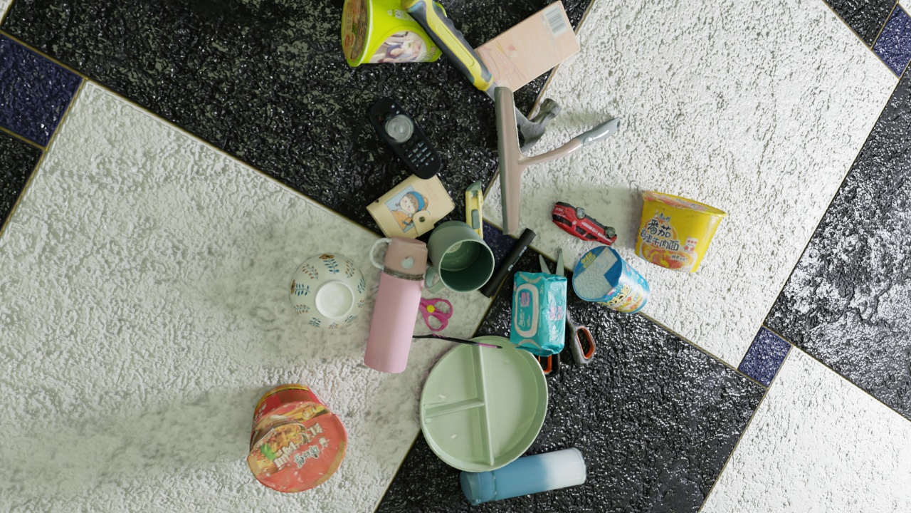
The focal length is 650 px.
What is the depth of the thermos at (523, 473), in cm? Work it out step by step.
Edge pixels: (461, 488), (585, 465)
Real span across the line of sight ≈ 21.9 cm
Apparent span = √((585 − 461)² + (488 − 465)²) = 126 px
Distance from the camera = focal length × real span / apparent span = 650 × 21.9 / 126 = 113.0 cm
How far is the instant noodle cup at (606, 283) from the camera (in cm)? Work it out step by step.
Edge pixels: (581, 256), (638, 311)
Real span across the line of sight ≈ 13.3 cm
Apparent span = √((638 − 581)² + (311 − 256)²) = 79 px
Distance from the camera = focal length × real span / apparent span = 650 × 13.3 / 79 = 109.4 cm
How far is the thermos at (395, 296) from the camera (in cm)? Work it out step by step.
Edge pixels: (399, 237), (391, 373)
Real span across the line of sight ≈ 20.3 cm
Apparent span = √((399 − 391)² + (373 − 237)²) = 136 px
Distance from the camera = focal length × real span / apparent span = 650 × 20.3 / 136 = 97.0 cm
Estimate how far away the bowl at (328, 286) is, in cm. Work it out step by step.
Edge pixels: (289, 290), (366, 290)
Real span across the line of sight ≈ 11.3 cm
Apparent span = 366 − 289 = 77 px
Distance from the camera = focal length × real span / apparent span = 650 × 11.3 / 77 = 95.4 cm
